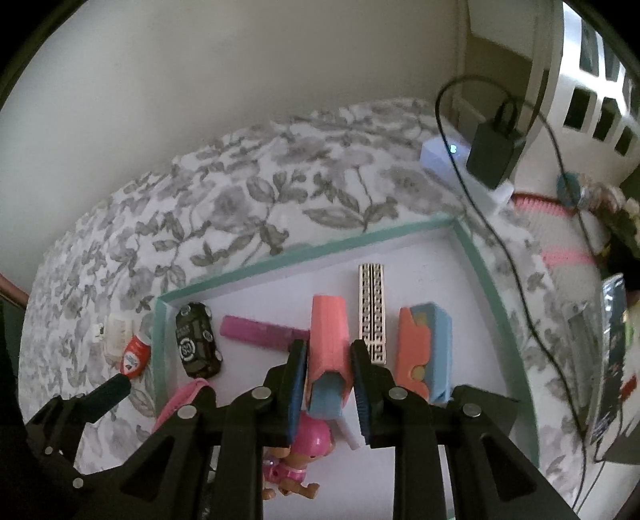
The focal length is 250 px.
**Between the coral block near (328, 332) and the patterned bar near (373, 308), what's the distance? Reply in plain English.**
Taking depth into account, the coral block near (328, 332) and the patterned bar near (373, 308) are 73 millimetres apart.

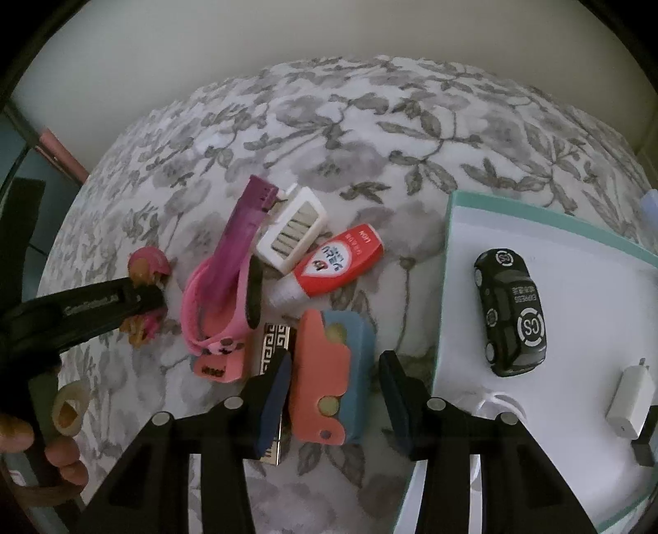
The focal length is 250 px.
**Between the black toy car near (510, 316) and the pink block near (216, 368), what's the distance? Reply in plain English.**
Taking depth into account, the black toy car near (510, 316) and the pink block near (216, 368) are 160 millimetres apart.

